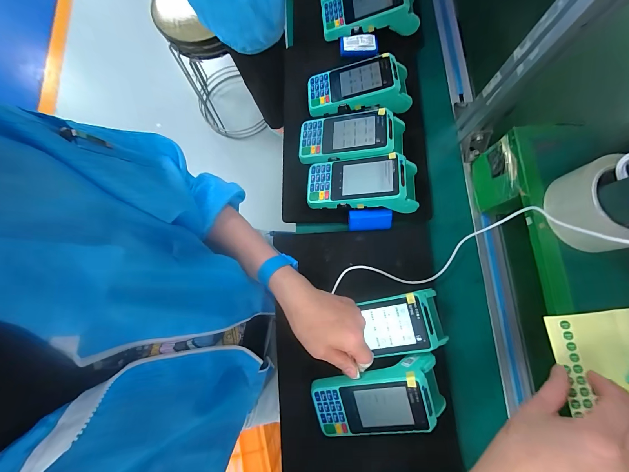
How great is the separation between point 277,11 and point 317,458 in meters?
0.827

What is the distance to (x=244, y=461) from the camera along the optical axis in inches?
24.75

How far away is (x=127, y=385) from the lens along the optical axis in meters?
0.243

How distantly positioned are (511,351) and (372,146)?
0.385 m

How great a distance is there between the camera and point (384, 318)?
1.230 ft

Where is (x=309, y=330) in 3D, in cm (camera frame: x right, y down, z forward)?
(-0.6, 11.1, 32.0)

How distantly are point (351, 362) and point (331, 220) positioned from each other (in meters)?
0.214

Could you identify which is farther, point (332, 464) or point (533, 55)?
point (332, 464)

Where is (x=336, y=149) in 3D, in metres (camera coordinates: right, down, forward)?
(0.035, -0.137, 0.428)

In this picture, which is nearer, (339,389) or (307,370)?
(339,389)

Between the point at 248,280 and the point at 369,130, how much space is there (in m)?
0.297

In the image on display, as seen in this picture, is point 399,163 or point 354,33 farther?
point 354,33

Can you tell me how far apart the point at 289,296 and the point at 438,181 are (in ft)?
1.198

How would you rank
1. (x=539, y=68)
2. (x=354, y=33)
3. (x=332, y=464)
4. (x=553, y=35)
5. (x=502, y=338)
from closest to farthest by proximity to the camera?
(x=553, y=35)
(x=539, y=68)
(x=332, y=464)
(x=502, y=338)
(x=354, y=33)

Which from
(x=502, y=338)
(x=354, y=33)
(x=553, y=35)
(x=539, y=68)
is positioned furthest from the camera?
(x=354, y=33)

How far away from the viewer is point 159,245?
0.272m

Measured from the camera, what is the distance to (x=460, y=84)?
1.617 feet

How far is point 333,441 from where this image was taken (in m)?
0.396

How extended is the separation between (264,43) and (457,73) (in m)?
0.460

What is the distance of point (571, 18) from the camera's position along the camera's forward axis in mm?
266

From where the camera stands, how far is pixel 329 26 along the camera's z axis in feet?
1.625

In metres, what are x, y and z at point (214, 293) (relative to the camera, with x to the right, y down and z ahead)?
(-0.121, 0.069, 0.329)

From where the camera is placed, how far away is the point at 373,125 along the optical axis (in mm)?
425
